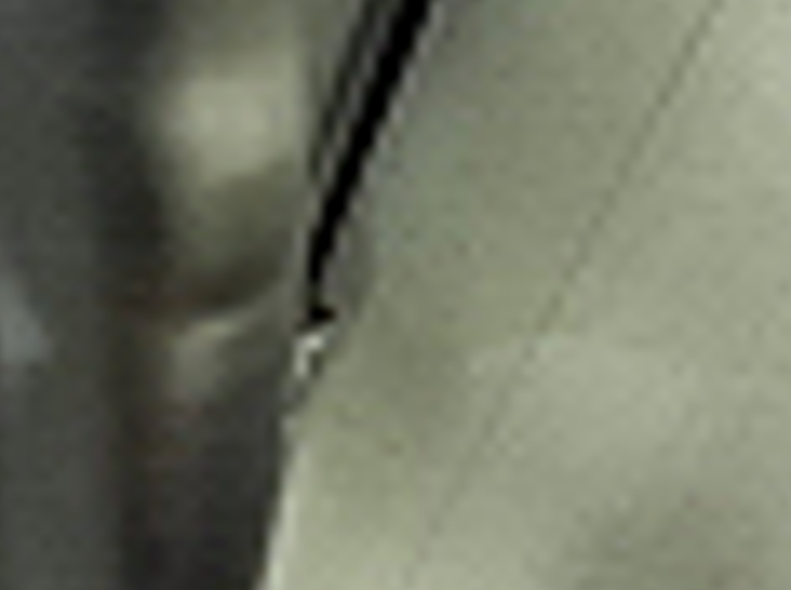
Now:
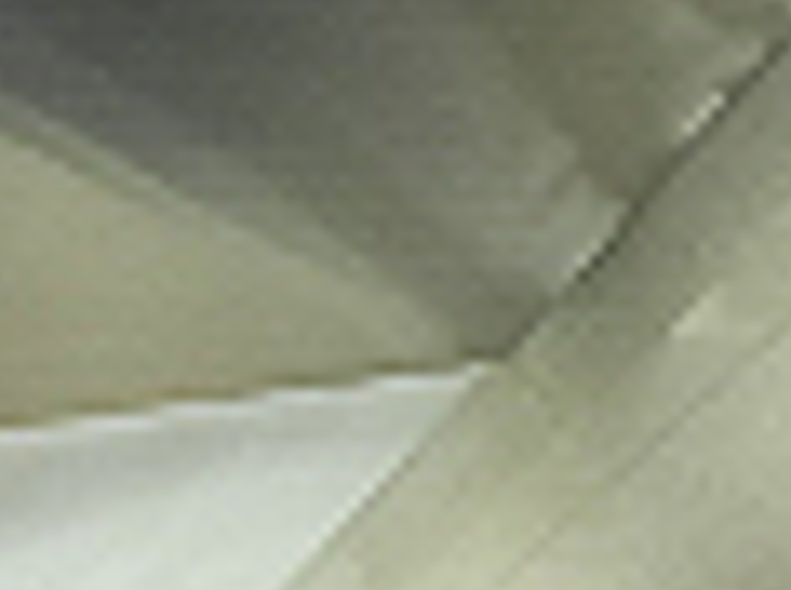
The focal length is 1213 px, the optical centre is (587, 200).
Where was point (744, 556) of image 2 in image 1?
[585, 523]
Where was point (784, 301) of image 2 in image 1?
[555, 271]
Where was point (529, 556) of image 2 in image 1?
out of view
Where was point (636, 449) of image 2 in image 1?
[467, 454]
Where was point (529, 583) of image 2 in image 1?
out of view
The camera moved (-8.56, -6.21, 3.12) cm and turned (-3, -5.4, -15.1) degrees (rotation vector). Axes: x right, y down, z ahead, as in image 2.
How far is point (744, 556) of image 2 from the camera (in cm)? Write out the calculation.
Same point in image 1: (585, 523)
Lens distortion: small
With the camera's turn undone = (585, 523) rotated by (3, 5.4, 15.1) degrees = (623, 460)
Shift in x = 623 - 744 = -121 px
Pixels from centre = 623 - 587 = 36 px
Depth = (focal length × move right - pixels from centre × move ahead) / shift = (1213 × (-8.56) - 36 × 3.12) / (-121) = (-10383.28 - 112.32) / (-121) = -10495.6 / (-121) = 86.7 cm
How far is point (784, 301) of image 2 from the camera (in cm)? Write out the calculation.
Same point in image 1: (555, 271)
Lens distortion: small
With the camera's turn undone = (555, 271) rotated by (3, 5.4, 15.1) degrees = (659, 212)
Shift in x = 659 - 784 = -125 px
Pixels from centre = 659 - 587 = 72 px
Depth = (focal length × move right - pixels from centre × move ahead) / shift = (1213 × (-8.56) - 72 × 3.12) / (-125) = (-10383.28 - 224.64) / (-125) = -10607.92 / (-125) = 84.9 cm
